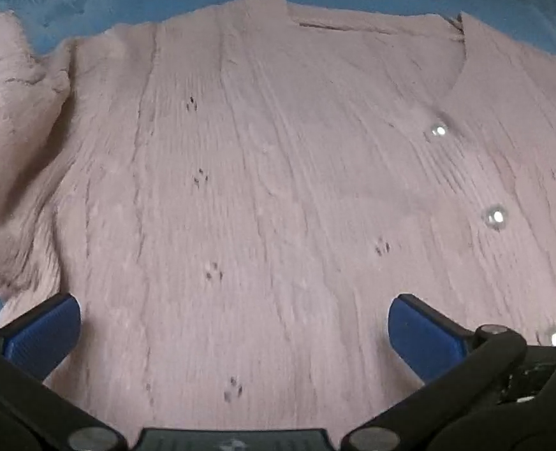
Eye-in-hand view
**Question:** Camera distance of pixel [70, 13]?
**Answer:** approximately 303mm

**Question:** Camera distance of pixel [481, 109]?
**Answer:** approximately 285mm

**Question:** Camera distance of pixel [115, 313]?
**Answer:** approximately 166mm

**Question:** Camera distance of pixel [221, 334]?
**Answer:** approximately 167mm

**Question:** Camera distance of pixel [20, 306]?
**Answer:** approximately 152mm

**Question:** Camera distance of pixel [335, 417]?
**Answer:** approximately 150mm

